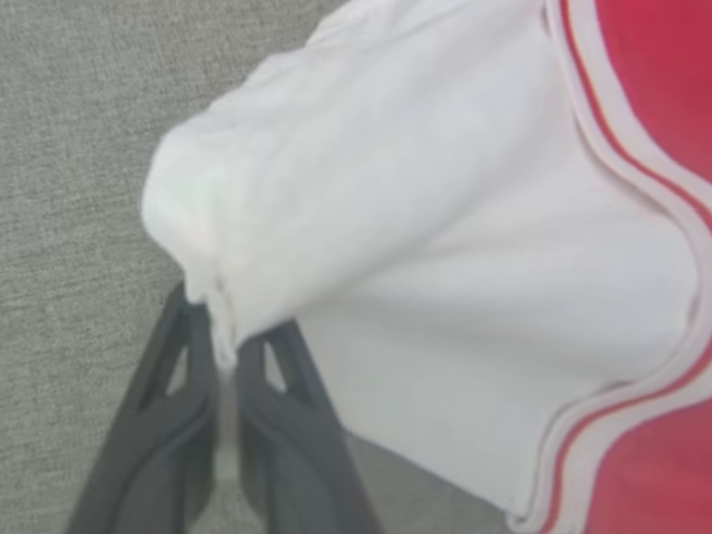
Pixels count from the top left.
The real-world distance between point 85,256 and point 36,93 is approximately 5.0 centimeters.
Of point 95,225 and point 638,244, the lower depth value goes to point 638,244.
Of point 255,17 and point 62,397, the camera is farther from point 255,17.
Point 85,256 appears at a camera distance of 17.7 centimeters.
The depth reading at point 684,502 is 16.4 centimeters.
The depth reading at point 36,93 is 18.7 centimeters.
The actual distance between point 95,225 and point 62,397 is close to 4.4 centimeters.
